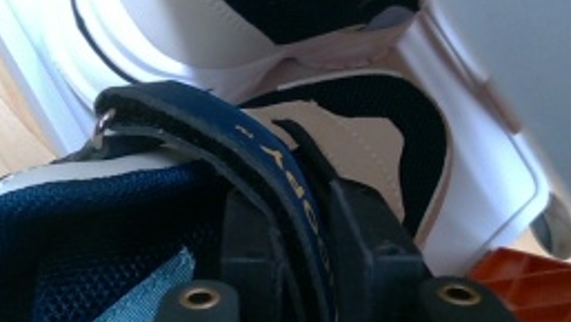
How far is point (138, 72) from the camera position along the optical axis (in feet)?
0.557

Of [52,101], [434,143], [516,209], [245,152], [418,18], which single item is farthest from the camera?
[418,18]

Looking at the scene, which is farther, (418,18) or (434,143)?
(418,18)

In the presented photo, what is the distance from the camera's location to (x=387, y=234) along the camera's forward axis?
80 millimetres

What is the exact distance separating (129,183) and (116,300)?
0.077 ft

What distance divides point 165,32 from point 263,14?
1.33 inches

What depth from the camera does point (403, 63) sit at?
303mm

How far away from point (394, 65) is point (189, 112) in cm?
23.0

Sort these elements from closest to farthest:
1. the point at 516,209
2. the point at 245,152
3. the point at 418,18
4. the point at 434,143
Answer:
the point at 245,152, the point at 434,143, the point at 516,209, the point at 418,18

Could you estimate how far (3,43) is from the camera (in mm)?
185

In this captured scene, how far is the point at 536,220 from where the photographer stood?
0.316 m

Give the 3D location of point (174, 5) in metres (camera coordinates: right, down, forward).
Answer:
(-0.036, -0.050, 0.157)

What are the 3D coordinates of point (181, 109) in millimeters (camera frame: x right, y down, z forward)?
(-19, -9, 88)

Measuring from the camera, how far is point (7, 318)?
81 millimetres

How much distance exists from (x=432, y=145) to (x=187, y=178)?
0.150 meters

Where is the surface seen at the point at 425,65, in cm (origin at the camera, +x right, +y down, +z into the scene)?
(8.8, -6.0, 31.3)

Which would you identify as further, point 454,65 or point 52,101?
point 454,65

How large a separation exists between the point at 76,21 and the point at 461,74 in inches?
9.70

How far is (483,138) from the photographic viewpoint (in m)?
0.313

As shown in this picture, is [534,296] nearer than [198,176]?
No

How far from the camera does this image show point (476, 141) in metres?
0.309

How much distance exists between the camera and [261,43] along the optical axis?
0.569 ft

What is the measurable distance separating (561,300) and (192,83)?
0.162 metres
